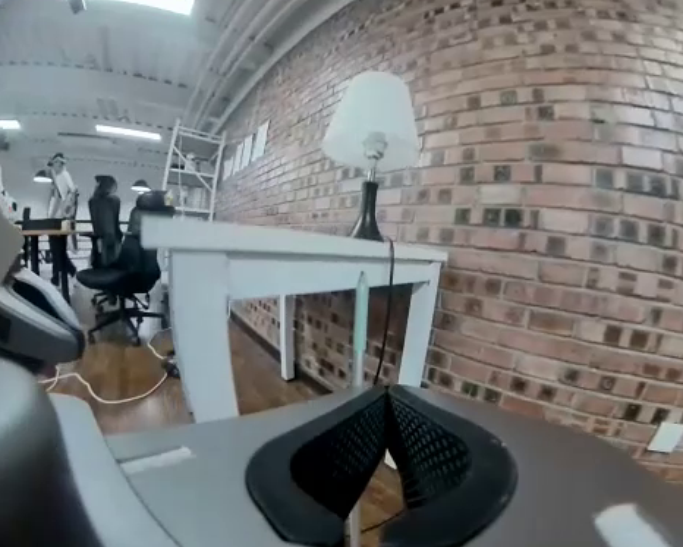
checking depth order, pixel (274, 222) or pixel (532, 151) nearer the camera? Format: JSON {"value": "pixel (532, 151)"}
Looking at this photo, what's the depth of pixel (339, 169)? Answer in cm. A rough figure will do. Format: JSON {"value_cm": 92}
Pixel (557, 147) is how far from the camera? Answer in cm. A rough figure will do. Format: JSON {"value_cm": 34}
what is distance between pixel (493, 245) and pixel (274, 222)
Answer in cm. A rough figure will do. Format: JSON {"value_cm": 120}
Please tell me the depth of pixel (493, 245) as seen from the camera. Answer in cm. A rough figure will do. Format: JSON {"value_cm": 48}
